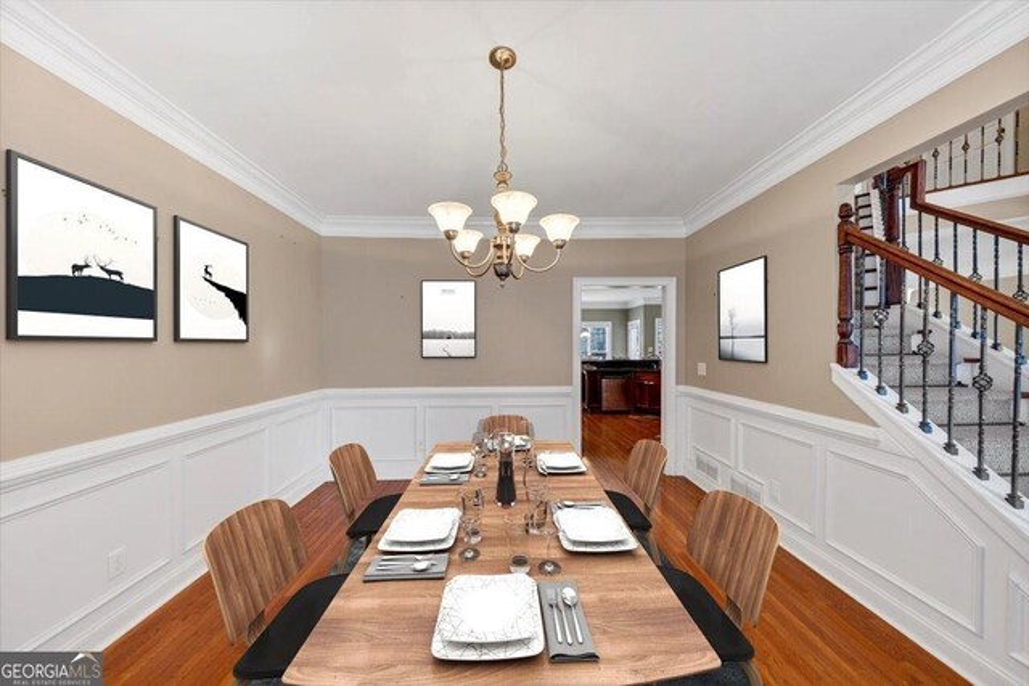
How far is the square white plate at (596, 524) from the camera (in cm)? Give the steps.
Endpoints: (556, 526), (624, 523)
True size ≈ 24.3 cm
Size in pixels = √((624 − 556)² + (526 − 523)²) = 68 px
Focal length ≈ 420 px
Distance = focal length × true size / size in pixels = 420 × 24.3 / 68 = 150.1 cm
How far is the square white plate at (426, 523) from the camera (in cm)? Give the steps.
Endpoints: (389, 526), (457, 525)
True size ≈ 24.5 cm
Size in pixels = √((457 − 389)² + (526 − 525)²) = 68 px
Distance = focal length × true size / size in pixels = 420 × 24.5 / 68 = 151.3 cm
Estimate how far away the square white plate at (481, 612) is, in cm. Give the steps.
Endpoints: (431, 636), (544, 637)
True size ≈ 27.1 cm
Size in pixels = √((544 − 431)² + (637 − 636)²) = 113 px
Distance = focal length × true size / size in pixels = 420 × 27.1 / 113 = 100.7 cm
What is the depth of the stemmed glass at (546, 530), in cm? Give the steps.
Endpoints: (539, 500), (554, 574)
True size ≈ 26.7 cm
Size in pixels = √((554 − 539)² + (574 − 500)²) = 76 px
Distance = focal length × true size / size in pixels = 420 × 26.7 / 76 = 147.6 cm
